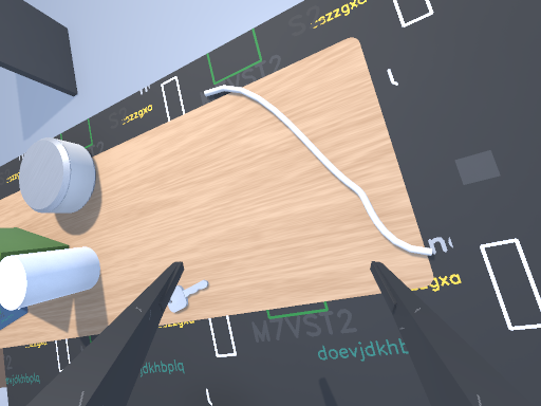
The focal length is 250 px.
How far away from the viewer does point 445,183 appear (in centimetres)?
18.1

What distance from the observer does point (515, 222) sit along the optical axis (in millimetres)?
166

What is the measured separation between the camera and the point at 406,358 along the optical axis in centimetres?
18.4

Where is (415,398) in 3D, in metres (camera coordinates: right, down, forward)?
(0.104, 0.140, 0.181)

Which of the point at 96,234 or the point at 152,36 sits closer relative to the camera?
the point at 96,234

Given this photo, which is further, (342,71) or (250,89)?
(250,89)

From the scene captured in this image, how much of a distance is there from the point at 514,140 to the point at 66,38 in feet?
6.336

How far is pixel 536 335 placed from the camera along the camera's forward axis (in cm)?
16.0

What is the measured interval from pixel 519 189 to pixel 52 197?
0.411 metres

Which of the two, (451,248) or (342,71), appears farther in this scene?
(342,71)

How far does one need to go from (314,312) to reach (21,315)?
0.390m

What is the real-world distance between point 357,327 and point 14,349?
1.463 feet

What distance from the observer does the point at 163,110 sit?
27.0 centimetres

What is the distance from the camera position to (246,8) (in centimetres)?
101.9

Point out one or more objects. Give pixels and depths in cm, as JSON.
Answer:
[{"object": "can", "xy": [56, 177], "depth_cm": 27.0}, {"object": "cylinder", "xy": [47, 276], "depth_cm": 24.2}, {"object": "key", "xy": [183, 295], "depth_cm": 24.7}]

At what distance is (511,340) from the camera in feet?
0.539

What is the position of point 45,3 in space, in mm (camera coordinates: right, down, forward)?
(-1304, -1156, 1467)

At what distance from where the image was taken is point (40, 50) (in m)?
1.217
